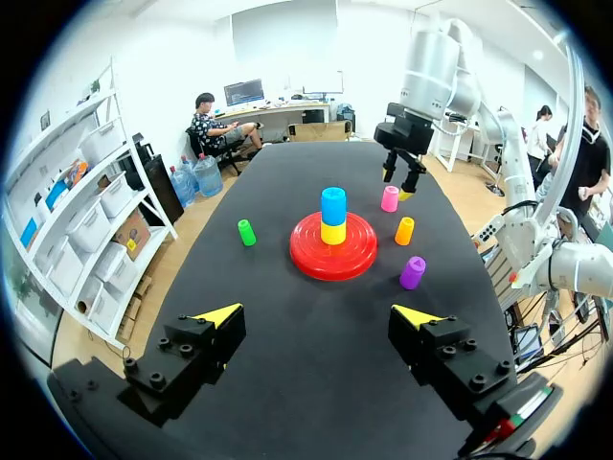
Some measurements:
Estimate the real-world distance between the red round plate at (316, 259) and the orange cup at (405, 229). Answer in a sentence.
The distance from the red round plate at (316, 259) to the orange cup at (405, 229) is 18.4 cm.
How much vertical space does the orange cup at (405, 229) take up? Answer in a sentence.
As it sits, the orange cup at (405, 229) is 5.2 cm tall.
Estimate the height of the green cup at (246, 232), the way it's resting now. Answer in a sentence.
The green cup at (246, 232) stands 5.0 cm high.
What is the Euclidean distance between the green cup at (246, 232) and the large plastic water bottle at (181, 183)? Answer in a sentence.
The 3D distance between the green cup at (246, 232) and the large plastic water bottle at (181, 183) comes to 174.6 cm.
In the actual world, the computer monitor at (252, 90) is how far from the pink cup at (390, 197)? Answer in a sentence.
The vector from the computer monitor at (252, 90) to the pink cup at (390, 197) has a length of 215.5 cm.
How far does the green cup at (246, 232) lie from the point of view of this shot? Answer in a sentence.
The green cup at (246, 232) is at a depth of 39.4 cm.
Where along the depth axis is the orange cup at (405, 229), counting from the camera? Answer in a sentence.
In this image, the depth of the orange cup at (405, 229) is roughly 37.0 cm.
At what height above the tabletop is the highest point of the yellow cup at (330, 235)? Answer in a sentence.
The top of the yellow cup at (330, 235) is 6.2 cm above the tabletop.
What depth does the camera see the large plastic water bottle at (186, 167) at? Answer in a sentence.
The large plastic water bottle at (186, 167) appears at a camera distance of 168.2 cm.
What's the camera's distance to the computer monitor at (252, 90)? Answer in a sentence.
From the lens, the computer monitor at (252, 90) is about 173.0 cm away.
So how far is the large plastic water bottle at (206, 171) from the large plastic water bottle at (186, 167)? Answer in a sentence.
distance from the large plastic water bottle at (206, 171) to the large plastic water bottle at (186, 167) is roughly 30.0 cm
